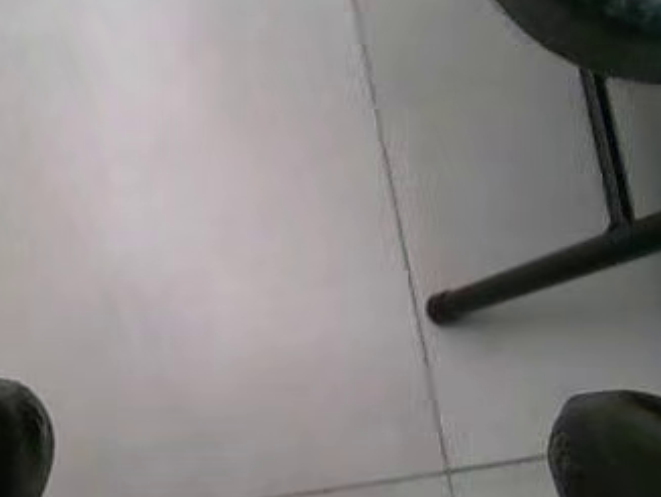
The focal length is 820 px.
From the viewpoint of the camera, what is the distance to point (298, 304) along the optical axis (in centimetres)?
63.7

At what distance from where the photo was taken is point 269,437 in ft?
2.050

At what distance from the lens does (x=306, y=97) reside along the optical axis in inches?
25.89

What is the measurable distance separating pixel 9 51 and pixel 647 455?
2.325 feet

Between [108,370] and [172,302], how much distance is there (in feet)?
0.257

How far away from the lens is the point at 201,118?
665 millimetres

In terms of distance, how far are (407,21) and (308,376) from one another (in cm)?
28.3

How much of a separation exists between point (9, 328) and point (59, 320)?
0.047 m

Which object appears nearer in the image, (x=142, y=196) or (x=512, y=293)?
(x=512, y=293)

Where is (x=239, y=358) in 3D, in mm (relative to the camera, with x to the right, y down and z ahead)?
(-72, 87, 636)

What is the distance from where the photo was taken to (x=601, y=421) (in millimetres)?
94

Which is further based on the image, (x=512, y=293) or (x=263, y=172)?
(x=263, y=172)

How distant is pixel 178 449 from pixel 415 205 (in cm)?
26.5

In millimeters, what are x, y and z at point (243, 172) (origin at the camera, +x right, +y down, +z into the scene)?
(-70, -59, 655)

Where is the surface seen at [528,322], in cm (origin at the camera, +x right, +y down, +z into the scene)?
(14.4, 5.5, 61.8)

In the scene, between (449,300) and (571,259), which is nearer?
(571,259)

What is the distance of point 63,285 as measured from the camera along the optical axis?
659 millimetres

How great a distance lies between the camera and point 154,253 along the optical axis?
0.653 m

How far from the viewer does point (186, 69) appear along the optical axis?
26.48 inches

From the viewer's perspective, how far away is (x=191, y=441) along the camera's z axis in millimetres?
631

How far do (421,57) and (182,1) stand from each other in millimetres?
200
